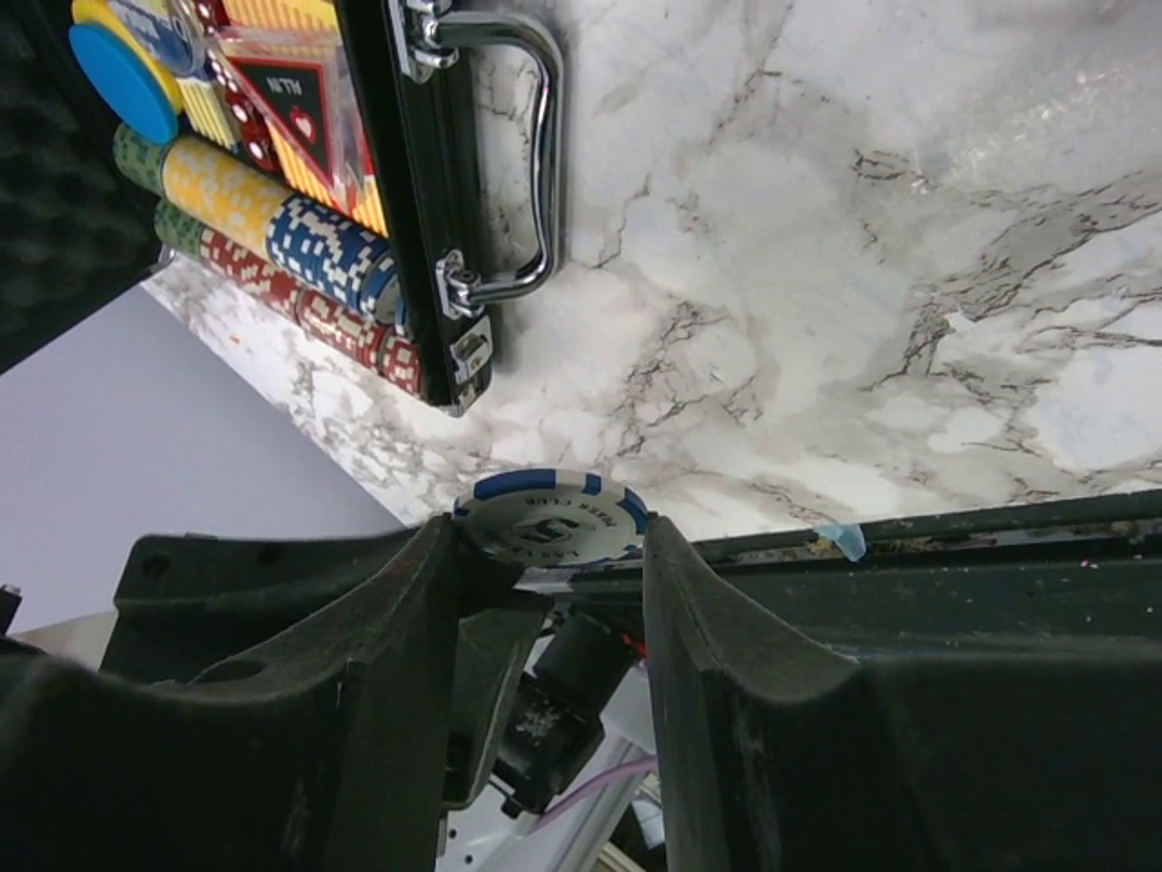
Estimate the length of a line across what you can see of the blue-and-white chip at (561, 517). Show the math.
Actual size ≈ 3.8 cm
Edges: (454, 517), (647, 517)
Size in pixels = 647 - 454 = 193 px
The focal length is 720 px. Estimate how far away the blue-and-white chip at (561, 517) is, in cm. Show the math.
Distance = focal length × actual size / size in pixels = 720 × 3.8 / 193 = 14.2 cm
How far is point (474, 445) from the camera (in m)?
0.47
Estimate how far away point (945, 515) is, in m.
0.26
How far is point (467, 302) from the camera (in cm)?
28.1
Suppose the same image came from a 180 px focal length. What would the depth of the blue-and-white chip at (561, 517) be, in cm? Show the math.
Distance = focal length × actual size / size in pixels = 180 × 3.8 / 193 = 3.5 cm
